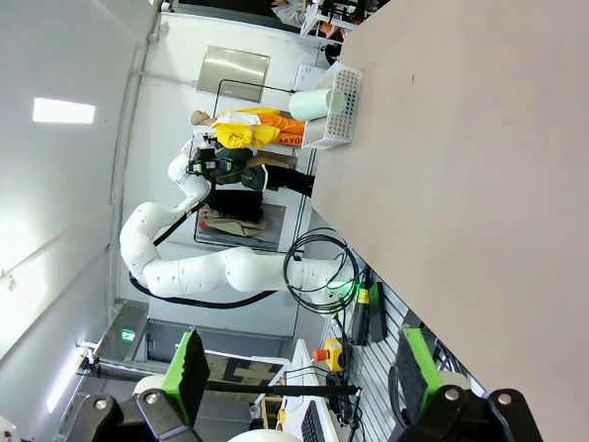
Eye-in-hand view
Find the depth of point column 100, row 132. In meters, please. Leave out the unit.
3.11
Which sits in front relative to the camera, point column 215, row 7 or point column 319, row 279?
point column 319, row 279
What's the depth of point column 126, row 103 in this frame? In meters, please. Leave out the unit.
3.57
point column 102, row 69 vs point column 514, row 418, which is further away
point column 102, row 69
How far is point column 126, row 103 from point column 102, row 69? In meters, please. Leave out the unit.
0.84
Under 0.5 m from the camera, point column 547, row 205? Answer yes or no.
Yes
